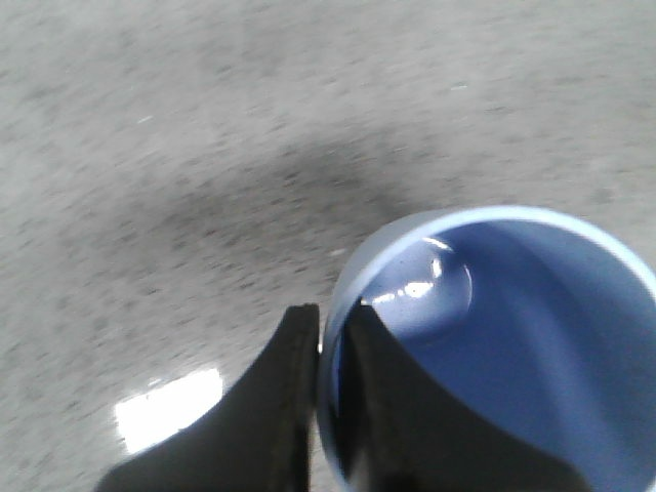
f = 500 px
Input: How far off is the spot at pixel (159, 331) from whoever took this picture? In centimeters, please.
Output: 22.4 cm.
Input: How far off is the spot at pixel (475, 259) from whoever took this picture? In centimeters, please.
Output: 18.9 cm.
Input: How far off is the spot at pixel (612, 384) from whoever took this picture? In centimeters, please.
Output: 13.1 cm.
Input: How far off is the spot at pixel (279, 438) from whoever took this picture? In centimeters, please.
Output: 6.7 cm.
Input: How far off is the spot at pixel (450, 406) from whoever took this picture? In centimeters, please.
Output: 7.7 cm.
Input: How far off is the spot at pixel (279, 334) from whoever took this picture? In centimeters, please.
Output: 10.4 cm.
